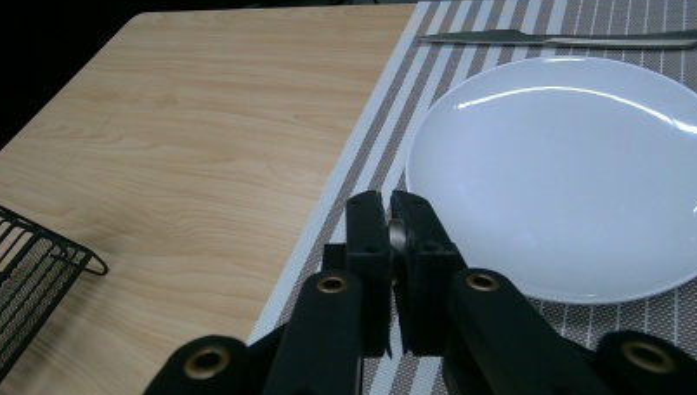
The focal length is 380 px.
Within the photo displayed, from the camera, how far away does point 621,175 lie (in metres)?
0.248

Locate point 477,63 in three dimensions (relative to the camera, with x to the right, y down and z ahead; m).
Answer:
(0.119, -0.124, 0.344)

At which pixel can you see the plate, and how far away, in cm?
[578,170], 25.9 cm

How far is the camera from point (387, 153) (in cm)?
31.8

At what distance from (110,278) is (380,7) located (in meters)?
0.395

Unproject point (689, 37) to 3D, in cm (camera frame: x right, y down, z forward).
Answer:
(26.2, -12.4, 28.5)

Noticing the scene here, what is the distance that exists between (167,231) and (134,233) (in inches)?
1.50

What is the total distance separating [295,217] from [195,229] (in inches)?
3.80

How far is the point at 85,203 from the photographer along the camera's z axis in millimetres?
398

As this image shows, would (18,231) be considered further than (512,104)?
Yes

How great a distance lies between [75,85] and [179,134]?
0.874ft

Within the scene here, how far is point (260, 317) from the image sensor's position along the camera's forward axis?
27.1 centimetres

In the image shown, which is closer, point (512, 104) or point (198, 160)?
point (512, 104)

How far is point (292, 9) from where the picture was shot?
0.490m

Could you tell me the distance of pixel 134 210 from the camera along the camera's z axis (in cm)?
37.0

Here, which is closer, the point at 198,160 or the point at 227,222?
the point at 227,222

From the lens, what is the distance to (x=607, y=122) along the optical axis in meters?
0.270

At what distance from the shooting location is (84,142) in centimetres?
46.2
